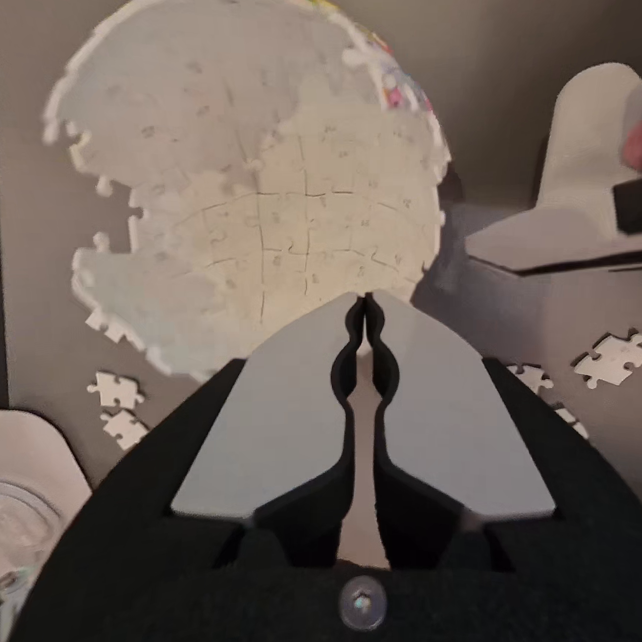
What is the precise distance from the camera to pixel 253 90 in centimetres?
16.8

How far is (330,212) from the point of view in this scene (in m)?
0.208

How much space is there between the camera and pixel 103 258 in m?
0.162

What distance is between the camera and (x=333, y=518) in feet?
0.241

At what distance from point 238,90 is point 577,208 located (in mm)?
135

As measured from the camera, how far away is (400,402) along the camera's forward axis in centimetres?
8.2

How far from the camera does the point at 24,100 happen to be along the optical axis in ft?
0.745

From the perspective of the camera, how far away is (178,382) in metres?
0.290

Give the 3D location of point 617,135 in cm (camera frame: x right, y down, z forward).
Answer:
(9.1, -5.6, 11.1)

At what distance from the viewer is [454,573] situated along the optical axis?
4.9 centimetres

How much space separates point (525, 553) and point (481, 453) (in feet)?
0.058

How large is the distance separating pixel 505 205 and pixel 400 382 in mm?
146

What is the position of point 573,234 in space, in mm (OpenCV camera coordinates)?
(78, -27, 113)

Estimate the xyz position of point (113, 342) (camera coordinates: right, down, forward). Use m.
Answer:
(-0.134, 0.015, 0.287)

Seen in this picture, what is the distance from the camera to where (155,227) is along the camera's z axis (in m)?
0.185
